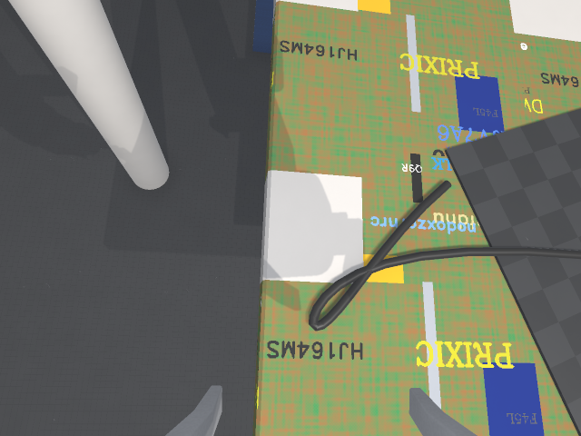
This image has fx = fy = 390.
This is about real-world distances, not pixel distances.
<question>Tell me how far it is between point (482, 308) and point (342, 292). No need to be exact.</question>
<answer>8 cm.</answer>
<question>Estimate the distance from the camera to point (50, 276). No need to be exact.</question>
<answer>87 cm.</answer>
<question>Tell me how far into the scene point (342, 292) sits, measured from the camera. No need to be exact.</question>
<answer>22 cm.</answer>
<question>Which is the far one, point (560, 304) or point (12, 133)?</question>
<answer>Point (12, 133).</answer>
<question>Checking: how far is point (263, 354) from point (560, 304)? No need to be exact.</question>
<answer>18 cm.</answer>
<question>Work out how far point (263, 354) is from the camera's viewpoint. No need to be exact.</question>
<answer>20 cm.</answer>
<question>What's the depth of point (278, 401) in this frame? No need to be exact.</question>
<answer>20 cm.</answer>
